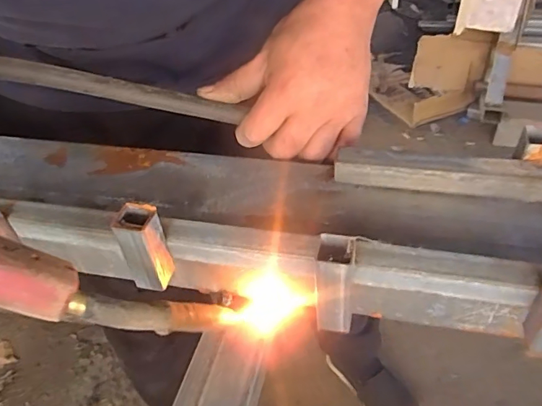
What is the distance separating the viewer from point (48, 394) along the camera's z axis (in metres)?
1.084

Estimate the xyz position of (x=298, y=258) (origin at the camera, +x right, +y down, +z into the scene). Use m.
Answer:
(0.017, 0.034, 0.285)

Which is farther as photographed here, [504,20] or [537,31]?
[537,31]

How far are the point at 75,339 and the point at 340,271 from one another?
3.575ft

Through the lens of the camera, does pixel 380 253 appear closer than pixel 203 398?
Yes

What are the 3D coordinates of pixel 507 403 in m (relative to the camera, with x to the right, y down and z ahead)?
(0.480, 0.407, 0.932)

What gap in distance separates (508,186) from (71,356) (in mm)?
1109

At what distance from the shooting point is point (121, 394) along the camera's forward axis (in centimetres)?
101.8

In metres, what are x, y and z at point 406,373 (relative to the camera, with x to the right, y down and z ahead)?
(0.292, 0.368, 0.999)

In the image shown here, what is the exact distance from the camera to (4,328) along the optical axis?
1.249 meters

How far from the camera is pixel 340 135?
1.209 ft

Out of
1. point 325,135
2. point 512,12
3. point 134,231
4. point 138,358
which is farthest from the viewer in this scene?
point 512,12

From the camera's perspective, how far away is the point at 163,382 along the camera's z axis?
765 millimetres

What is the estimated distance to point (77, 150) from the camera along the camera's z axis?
1.301 feet

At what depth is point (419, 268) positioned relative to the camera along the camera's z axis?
0.269 metres

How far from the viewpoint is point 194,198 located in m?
0.341

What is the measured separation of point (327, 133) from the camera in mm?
362

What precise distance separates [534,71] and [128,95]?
1.773 meters

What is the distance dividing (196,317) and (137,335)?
46.8 centimetres

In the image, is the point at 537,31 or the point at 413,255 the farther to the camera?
the point at 537,31

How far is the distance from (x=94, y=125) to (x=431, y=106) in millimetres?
1525

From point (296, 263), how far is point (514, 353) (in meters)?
0.946

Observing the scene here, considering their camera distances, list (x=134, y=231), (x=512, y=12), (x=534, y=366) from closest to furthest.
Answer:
(x=134, y=231) < (x=534, y=366) < (x=512, y=12)
